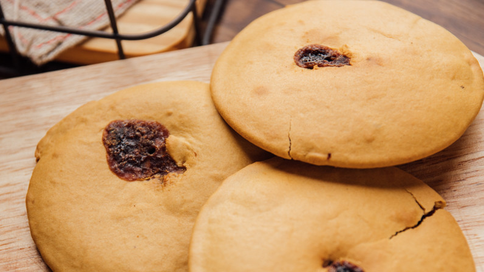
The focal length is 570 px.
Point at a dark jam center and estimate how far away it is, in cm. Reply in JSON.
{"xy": [138, 150], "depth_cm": 21.5}
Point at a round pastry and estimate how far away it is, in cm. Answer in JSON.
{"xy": [132, 192], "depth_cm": 20.8}
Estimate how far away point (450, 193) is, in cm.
21.7
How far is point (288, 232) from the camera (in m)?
0.184
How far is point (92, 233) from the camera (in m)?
0.203
